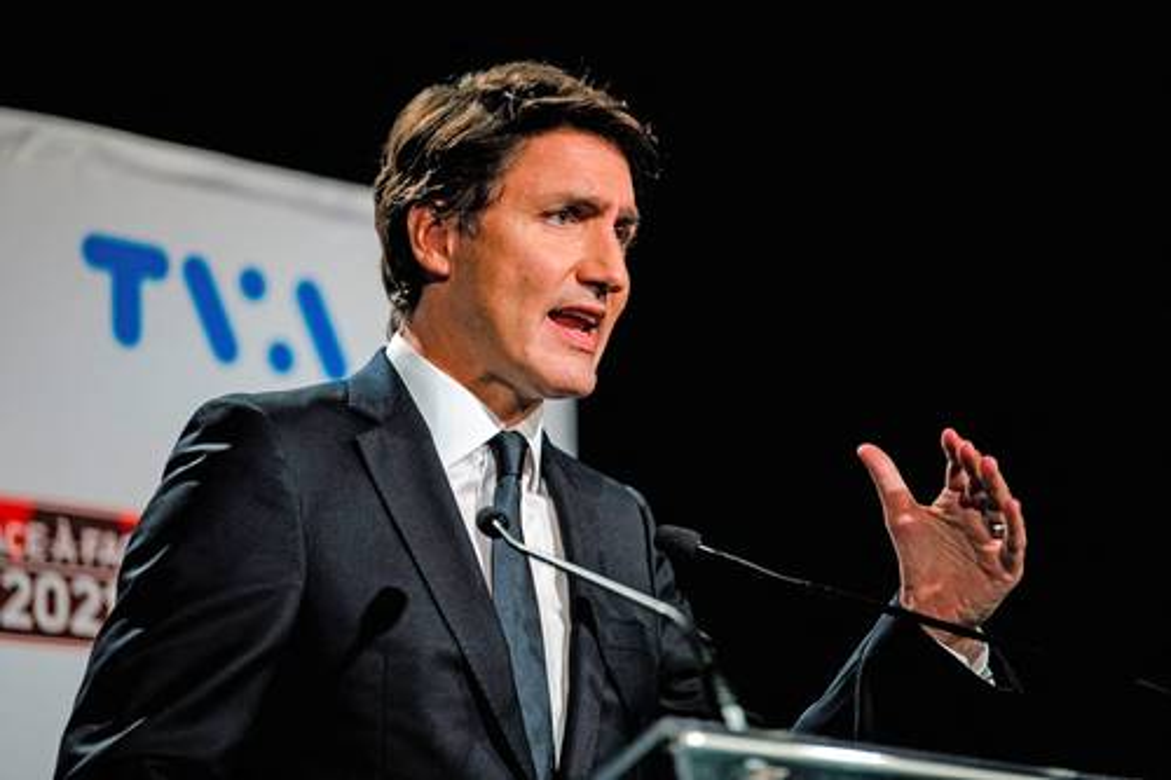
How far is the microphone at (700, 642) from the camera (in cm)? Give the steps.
Edge pixels: (480, 511), (748, 724)
True size across the view ≈ 18.9 cm
Size in pixels = √((748 - 480)² + (724 - 511)²) = 342 px
Focal length ≈ 4380 px
Depth = focal length × true size / size in pixels = 4380 × 18.9 / 342 = 242.1 cm
